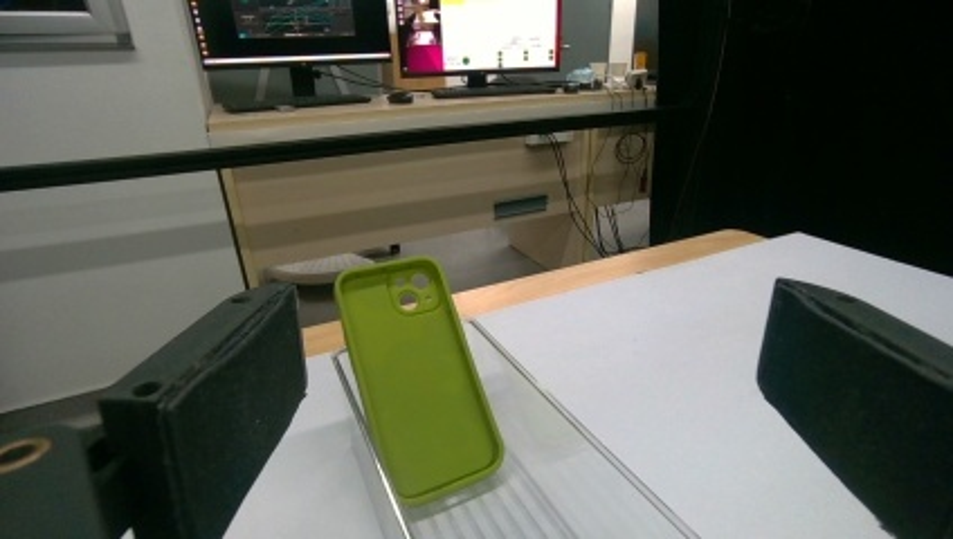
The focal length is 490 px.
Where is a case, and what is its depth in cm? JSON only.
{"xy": [421, 373], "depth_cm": 31.7}
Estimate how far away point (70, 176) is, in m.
0.894
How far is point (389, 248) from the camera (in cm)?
235.3
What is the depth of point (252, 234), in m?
1.391
